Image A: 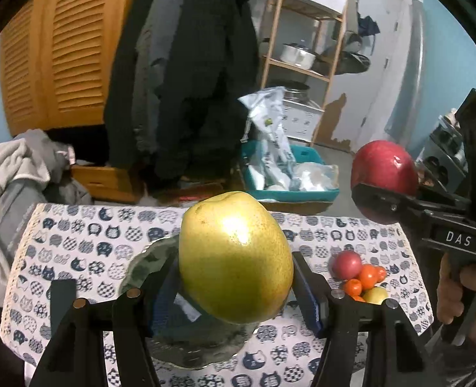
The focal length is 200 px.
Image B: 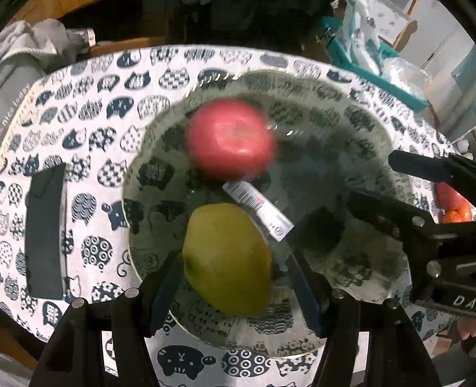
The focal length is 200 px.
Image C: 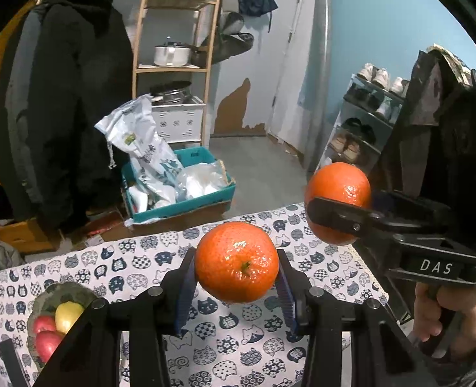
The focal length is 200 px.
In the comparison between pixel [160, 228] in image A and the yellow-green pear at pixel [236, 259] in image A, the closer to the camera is the yellow-green pear at pixel [236, 259] in image A.
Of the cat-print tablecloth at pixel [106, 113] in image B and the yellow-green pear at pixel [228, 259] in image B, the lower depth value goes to the yellow-green pear.
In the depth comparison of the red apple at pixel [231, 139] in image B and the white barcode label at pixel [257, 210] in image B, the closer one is the red apple.
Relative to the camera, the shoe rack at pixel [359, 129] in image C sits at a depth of 39.5 inches.
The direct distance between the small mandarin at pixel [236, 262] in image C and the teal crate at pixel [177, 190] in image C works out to 22.1 inches.
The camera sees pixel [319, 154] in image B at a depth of 7.8 inches.
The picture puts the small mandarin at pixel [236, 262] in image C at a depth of 3.4 inches.
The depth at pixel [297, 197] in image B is 7.3 inches.
